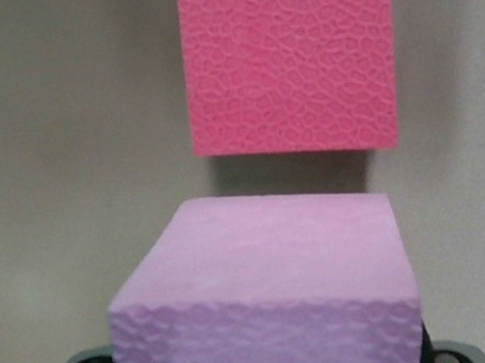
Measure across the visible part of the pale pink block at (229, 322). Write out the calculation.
Actual size: about 6.0 cm
Endpoints: (111, 322), (420, 322)
Size in pixels = 420 - 111 = 309 px
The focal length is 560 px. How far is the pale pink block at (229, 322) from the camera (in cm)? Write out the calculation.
Depth = focal length * actual size / size in pixels = 560 * 6.0 / 309 = 10.9 cm
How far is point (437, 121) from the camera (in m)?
0.216
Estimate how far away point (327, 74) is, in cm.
15.8
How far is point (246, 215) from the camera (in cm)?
15.3
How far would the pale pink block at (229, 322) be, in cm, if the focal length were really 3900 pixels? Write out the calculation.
Depth = focal length * actual size / size in pixels = 3900 * 6.0 / 309 = 75.7 cm
